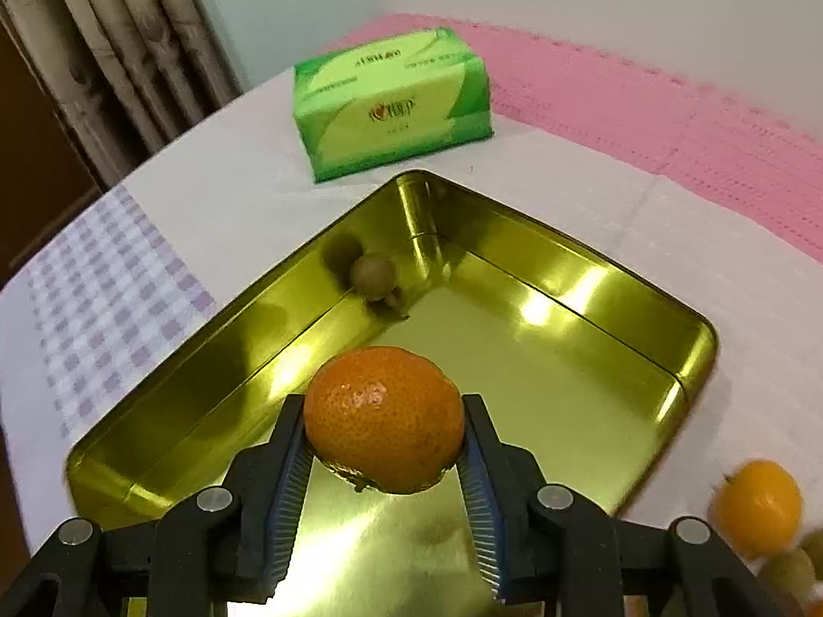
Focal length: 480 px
Q: From this photo, how wide is the orange at 384,415?
A: 3.6 centimetres.
Q: Which is nearer to the camera, would you say: the green tissue pack at 409,95 or the orange at 384,415?
A: The orange.
Q: The tray at 589,367 is how far from the camera?
A: 19.6 centimetres.
